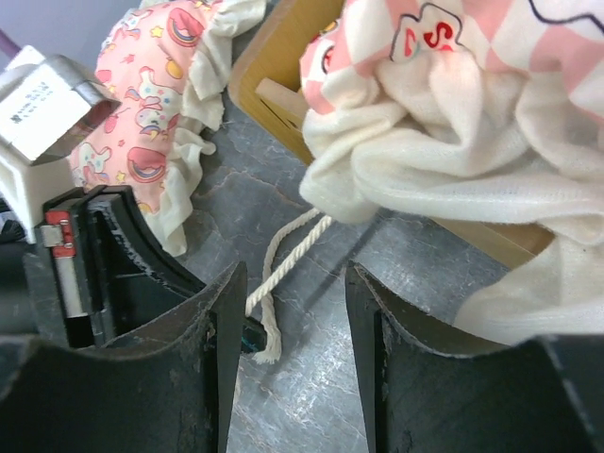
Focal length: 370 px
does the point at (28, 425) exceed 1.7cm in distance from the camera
yes
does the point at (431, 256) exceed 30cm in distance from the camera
no
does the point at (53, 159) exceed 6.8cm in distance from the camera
yes
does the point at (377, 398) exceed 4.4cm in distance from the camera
yes
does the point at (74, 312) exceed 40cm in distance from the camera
no
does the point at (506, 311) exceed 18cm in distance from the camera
no
